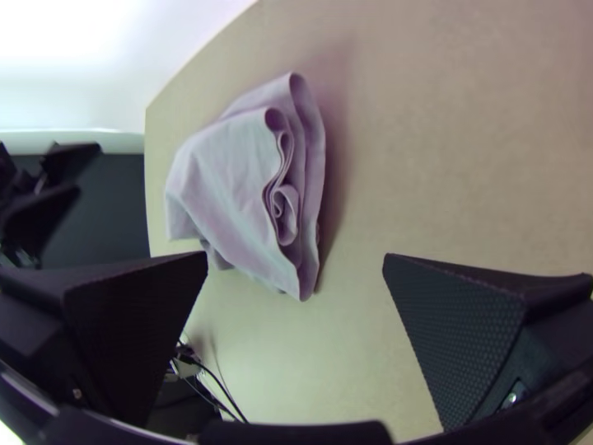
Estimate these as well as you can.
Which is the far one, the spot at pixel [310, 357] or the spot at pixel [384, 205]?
spot at pixel [310, 357]
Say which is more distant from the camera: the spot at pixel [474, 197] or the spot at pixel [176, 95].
spot at pixel [176, 95]
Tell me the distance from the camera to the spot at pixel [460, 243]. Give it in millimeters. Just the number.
180
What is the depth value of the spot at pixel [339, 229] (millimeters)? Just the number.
260
